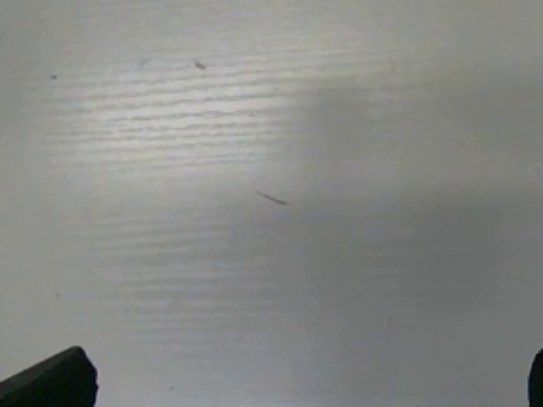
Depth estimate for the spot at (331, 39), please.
approximately 28.8 centimeters
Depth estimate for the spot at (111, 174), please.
approximately 29.8 centimeters
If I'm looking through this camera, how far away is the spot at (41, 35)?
approximately 29.5 centimeters
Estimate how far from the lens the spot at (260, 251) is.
approximately 29.8 centimeters
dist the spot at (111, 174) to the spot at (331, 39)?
approximately 9.9 centimeters
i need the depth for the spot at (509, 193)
approximately 28.9 centimeters
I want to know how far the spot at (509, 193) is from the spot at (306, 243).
approximately 8.2 centimeters
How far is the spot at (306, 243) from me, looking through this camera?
approximately 29.6 centimeters
